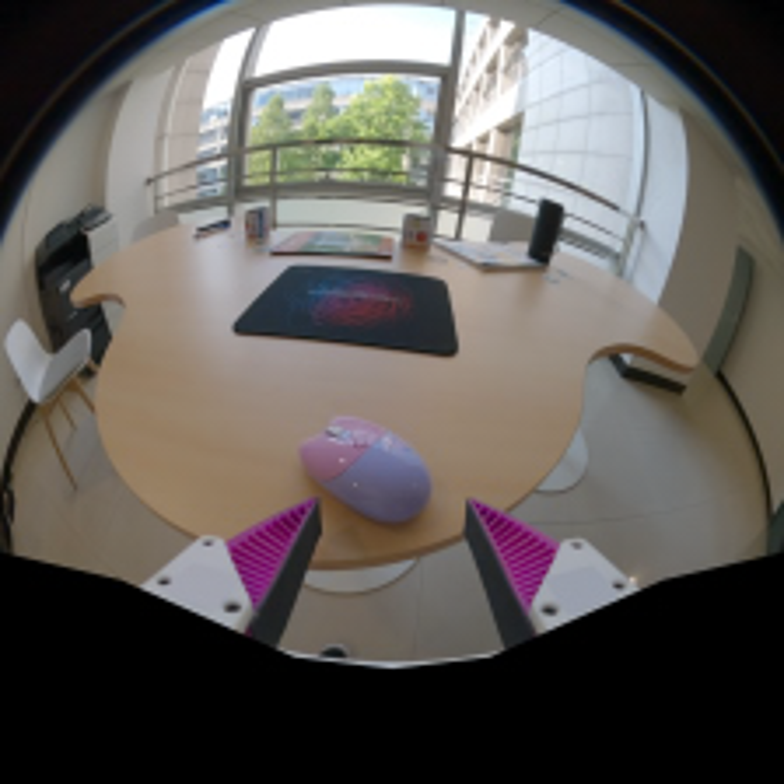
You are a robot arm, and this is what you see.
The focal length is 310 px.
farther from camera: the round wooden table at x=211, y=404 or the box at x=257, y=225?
The box.
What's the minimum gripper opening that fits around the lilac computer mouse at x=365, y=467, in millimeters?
Around 58 millimeters.
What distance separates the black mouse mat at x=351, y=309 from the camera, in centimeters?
Around 42.1 centimeters.
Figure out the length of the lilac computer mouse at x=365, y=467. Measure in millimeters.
Around 97 millimeters.
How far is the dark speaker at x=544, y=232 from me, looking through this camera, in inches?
Around 29.2 inches.
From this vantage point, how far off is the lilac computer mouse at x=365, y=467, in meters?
Around 0.200 meters.
